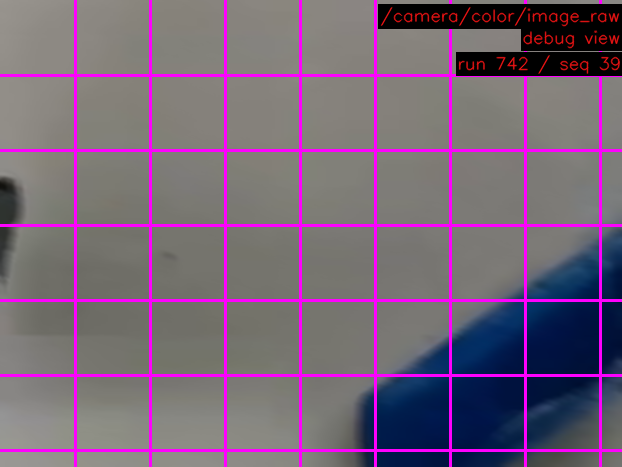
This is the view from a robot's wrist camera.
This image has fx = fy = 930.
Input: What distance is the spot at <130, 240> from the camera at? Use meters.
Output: 0.100
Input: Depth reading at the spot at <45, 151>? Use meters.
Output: 0.099
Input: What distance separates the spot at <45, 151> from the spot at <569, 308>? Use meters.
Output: 0.058
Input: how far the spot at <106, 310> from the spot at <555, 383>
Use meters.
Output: 0.047
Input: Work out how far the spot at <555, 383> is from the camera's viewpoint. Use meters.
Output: 0.097
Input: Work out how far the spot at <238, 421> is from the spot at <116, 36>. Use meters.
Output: 0.044
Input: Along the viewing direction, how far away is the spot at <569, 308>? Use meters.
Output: 0.099
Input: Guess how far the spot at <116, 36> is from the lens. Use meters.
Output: 0.103
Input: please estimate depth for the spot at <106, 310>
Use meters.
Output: 0.097
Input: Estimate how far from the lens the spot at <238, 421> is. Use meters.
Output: 0.097
